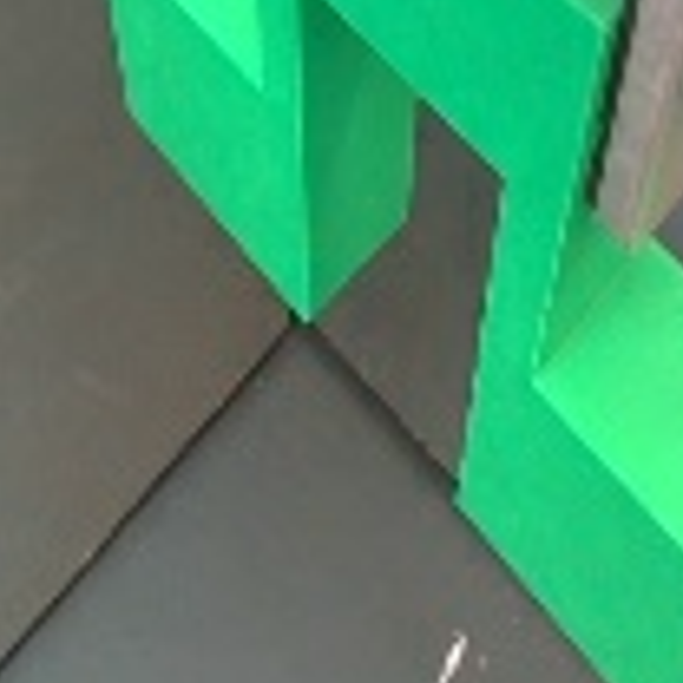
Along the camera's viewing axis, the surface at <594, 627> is 7.3 inches out.
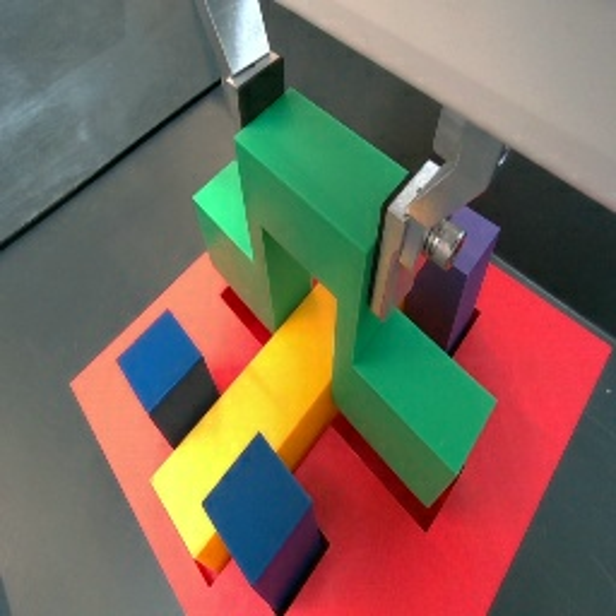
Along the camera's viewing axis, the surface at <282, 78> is 5.8 inches out.
